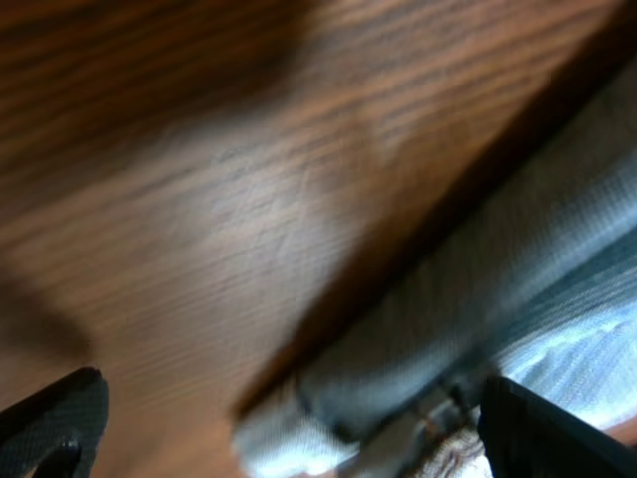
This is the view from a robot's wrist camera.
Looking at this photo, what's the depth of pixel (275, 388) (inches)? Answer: About 5.0 inches.
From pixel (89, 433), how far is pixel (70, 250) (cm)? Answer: About 3.9 centimetres.
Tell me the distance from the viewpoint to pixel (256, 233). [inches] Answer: About 3.4 inches.
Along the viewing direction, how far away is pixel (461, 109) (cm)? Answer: About 8.1 centimetres.
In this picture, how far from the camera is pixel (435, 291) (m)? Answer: About 0.102 metres.
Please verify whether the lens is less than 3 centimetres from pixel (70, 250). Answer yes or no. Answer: No.
